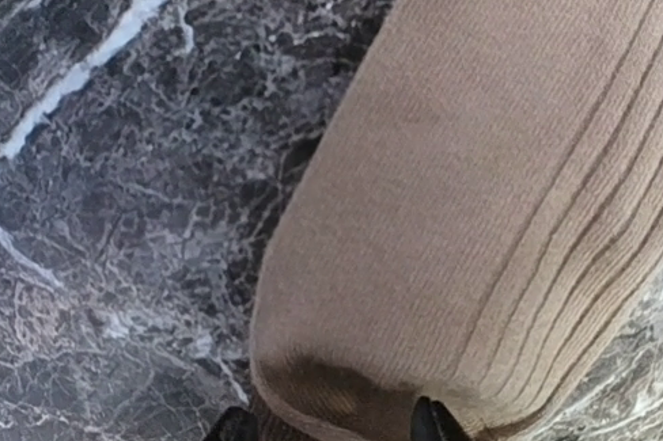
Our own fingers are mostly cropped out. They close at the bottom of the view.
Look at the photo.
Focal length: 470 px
What distance separates the tan sock seen at (527, 135) from the camera?
That's 8.9 cm.
Could you work out how far sideways the hand must move to line up with the tan sock seen at (527, 135)?
Around 3.9 cm right.
Point the gripper at the tan sock seen at (527, 135): going by the camera picture, up or down?
Up, toward the tan sock seen at (527, 135).
